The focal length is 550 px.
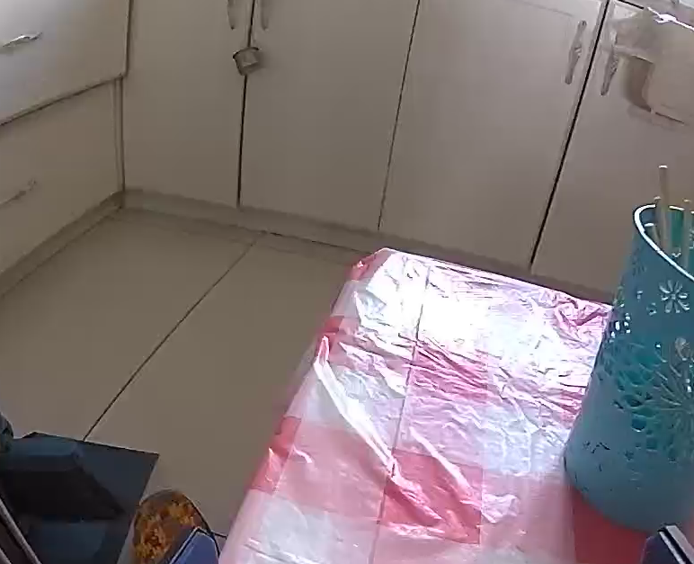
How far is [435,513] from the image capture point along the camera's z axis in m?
0.273

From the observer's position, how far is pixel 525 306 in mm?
458

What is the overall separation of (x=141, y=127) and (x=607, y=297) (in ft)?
4.146

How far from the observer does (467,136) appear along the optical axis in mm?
1169

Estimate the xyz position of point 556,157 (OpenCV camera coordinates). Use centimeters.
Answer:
(44.3, -28.2, 112.4)

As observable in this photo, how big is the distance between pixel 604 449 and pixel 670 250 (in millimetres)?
120

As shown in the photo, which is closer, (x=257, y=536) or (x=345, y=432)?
(x=257, y=536)

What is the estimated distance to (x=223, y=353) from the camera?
3.418 ft

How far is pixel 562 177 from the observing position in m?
1.141

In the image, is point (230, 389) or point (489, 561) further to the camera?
point (230, 389)

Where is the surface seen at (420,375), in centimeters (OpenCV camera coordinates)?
(4.9, 6.3, 36.7)

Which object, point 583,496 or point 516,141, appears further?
point 516,141

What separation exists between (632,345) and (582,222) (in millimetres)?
1019

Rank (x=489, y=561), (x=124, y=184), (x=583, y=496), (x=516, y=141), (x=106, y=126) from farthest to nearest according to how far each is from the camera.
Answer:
(x=124, y=184) > (x=106, y=126) > (x=516, y=141) > (x=583, y=496) > (x=489, y=561)

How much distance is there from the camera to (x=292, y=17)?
3.745 feet

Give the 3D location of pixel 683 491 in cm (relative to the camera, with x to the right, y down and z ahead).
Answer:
(18.0, 10.8, 24.2)

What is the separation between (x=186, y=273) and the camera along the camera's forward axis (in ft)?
4.147

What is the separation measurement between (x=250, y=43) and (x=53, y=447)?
98.9 cm

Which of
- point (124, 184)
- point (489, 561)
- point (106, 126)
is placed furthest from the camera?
point (124, 184)

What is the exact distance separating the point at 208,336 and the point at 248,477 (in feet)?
1.174

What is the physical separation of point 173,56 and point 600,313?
1.185 metres

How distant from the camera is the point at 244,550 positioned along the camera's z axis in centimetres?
23.9

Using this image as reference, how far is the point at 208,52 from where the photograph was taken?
1225 mm
